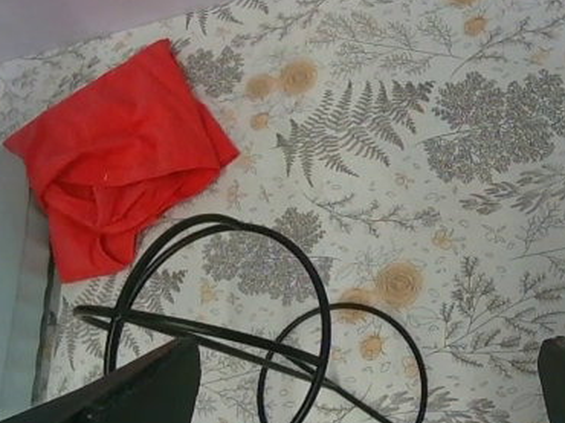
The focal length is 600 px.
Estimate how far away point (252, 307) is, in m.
0.53
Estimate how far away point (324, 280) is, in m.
0.52
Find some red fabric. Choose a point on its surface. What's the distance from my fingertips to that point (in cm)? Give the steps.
Where the fingertips would meet: at (369, 344), depth ≈ 14.9 cm
Red fabric: at (122, 171), depth ≈ 56.4 cm
Forward = object depth - fingertip depth = 56.4 - 14.9 = 41.5 cm
Right of the fingertips ≈ -23.5 cm
Down from the fingertips ≈ -11.1 cm
Straight-line distance = sqrt(forward^2 + right^2 + down^2) = sqrt(41.5^2 + (-23.5)^2 + (-11.1)^2) = 49.0 cm
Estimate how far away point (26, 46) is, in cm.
69.3
